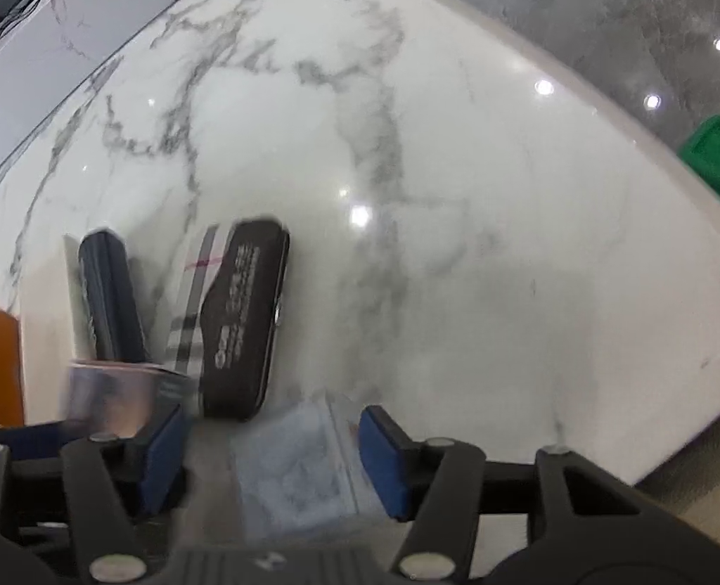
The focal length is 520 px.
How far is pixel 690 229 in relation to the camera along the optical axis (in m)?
0.197

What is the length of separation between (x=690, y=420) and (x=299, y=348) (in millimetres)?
179

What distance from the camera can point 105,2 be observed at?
1.354m

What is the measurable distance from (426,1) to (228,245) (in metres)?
0.218

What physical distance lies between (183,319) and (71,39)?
163.2 centimetres

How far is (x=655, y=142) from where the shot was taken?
0.222m

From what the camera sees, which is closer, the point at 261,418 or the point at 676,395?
the point at 676,395

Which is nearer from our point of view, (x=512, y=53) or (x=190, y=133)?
(x=512, y=53)

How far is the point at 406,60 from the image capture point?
0.999 feet

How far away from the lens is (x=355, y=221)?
269 millimetres

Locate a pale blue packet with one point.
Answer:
[293, 472]

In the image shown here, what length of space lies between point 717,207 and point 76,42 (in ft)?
5.872

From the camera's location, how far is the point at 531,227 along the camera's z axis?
0.749 ft

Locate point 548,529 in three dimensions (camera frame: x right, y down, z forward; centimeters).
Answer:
(2.8, 3.3, 6.7)

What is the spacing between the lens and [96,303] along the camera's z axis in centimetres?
27.7

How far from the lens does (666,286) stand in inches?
7.59

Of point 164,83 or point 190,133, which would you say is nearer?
point 190,133

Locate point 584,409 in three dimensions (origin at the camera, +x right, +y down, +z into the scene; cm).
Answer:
(8.9, 4.5, 18.9)
